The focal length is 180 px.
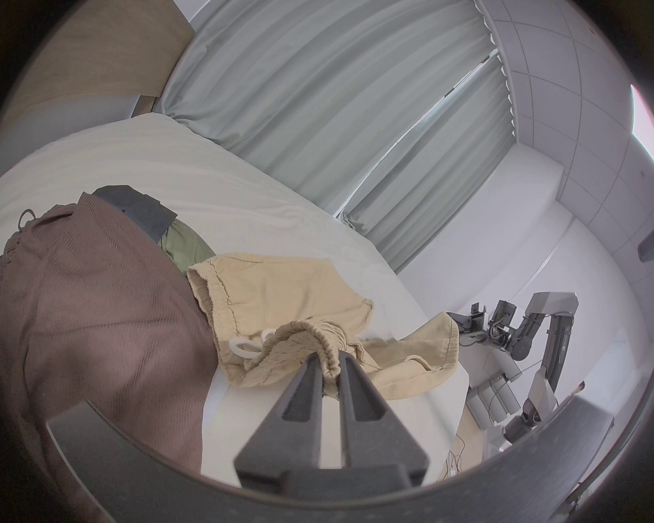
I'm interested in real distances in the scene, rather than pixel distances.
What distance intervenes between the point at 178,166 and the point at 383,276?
109.6cm

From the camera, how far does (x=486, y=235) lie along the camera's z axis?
5.497 ft

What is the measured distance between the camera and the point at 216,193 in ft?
1.414

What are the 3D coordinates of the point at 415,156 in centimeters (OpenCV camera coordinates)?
(72.7, -85.9, 122.6)

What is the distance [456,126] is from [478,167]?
2.485ft

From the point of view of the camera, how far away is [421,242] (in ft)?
6.654

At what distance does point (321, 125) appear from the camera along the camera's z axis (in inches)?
36.45

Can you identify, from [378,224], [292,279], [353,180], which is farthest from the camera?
[378,224]

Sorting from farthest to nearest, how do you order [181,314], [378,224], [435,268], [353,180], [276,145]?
[435,268] > [378,224] > [353,180] > [276,145] > [181,314]

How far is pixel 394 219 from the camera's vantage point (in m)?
1.712

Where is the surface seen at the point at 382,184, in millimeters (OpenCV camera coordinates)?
(462, -649, 1379)

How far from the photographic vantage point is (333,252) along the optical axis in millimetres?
750

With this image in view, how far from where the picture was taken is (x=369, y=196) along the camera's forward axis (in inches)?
57.06

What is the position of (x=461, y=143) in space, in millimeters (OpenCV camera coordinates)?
(1314, -1149, 1258)

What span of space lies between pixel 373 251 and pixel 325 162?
82.3cm

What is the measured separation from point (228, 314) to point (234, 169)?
0.746 m

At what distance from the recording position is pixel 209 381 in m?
0.136

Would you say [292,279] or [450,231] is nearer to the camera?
[292,279]

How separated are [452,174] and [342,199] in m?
1.265

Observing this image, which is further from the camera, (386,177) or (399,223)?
(399,223)

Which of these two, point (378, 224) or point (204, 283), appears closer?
point (204, 283)

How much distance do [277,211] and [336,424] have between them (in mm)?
659

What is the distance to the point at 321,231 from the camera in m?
0.864
